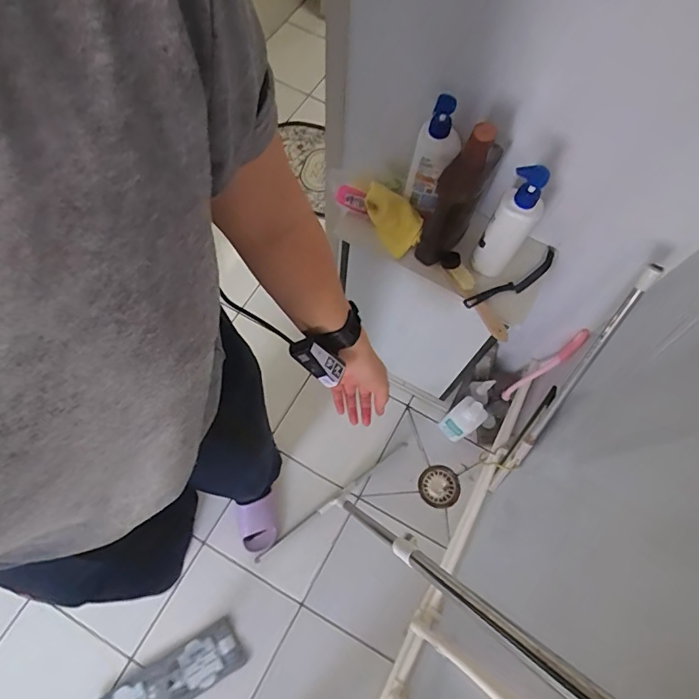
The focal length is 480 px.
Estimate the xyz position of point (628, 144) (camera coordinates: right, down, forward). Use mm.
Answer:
(357, -263, 612)

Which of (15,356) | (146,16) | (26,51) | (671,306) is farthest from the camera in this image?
(671,306)

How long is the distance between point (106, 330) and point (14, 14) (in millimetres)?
120

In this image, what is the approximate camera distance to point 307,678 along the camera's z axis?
1169 millimetres

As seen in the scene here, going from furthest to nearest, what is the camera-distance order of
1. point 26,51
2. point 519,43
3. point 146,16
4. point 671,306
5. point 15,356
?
1. point 671,306
2. point 519,43
3. point 15,356
4. point 146,16
5. point 26,51

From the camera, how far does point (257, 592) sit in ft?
4.086

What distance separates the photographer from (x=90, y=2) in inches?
6.60

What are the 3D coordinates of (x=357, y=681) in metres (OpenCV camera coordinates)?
(0.020, 0.806, 1.159)

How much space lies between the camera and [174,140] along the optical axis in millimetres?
213

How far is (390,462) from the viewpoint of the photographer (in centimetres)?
142.3

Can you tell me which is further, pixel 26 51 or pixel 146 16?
pixel 146 16

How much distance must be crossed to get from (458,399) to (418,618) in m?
0.567

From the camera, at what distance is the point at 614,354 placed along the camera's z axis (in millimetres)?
1029

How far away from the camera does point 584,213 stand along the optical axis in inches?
32.21

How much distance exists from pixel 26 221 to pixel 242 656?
1290mm

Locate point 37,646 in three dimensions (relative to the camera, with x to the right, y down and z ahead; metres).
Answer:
(-0.728, 0.694, 1.116)

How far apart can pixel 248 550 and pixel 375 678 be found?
441 millimetres

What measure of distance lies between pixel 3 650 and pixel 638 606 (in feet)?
4.768

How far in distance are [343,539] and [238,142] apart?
1324 mm

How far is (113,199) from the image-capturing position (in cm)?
20.1

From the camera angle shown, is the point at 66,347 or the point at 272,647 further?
the point at 272,647

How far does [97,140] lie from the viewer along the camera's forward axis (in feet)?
0.611

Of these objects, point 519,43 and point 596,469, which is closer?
point 519,43
